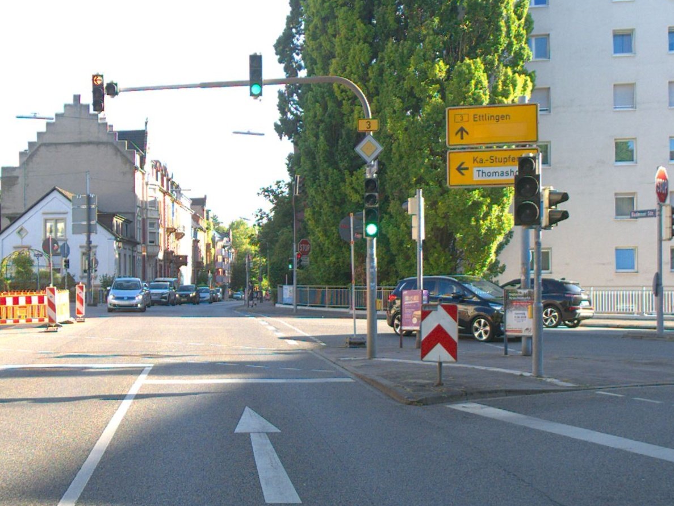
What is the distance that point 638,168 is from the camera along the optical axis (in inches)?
1978

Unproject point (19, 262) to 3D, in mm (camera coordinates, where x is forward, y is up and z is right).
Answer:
(72189, -687, -25549)

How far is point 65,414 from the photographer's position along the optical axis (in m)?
10.7

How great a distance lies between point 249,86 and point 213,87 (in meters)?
1.12

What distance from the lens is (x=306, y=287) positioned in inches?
2164

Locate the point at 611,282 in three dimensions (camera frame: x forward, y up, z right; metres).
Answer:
(50.22, -1.49, 14.57)

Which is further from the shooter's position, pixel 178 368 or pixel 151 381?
pixel 178 368

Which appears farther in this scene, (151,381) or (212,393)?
(151,381)

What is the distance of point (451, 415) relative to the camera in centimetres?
1089

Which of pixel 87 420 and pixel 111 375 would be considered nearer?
pixel 87 420

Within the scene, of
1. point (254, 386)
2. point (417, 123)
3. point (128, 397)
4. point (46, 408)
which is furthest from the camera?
point (417, 123)

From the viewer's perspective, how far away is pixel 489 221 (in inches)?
1684

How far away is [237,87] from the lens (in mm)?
19458

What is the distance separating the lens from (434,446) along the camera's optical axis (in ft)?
29.1

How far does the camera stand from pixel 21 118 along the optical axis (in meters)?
39.3

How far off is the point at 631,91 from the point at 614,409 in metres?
42.0

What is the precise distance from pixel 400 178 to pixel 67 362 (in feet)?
91.5

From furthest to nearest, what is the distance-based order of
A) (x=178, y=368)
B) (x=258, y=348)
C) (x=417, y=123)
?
1. (x=417, y=123)
2. (x=258, y=348)
3. (x=178, y=368)

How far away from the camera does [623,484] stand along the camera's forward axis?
287 inches

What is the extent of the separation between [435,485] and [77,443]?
11.6 feet

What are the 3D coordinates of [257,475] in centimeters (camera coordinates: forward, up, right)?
(746, -174, -65)

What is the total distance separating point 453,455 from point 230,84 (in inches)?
498

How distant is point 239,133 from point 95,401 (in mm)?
33299
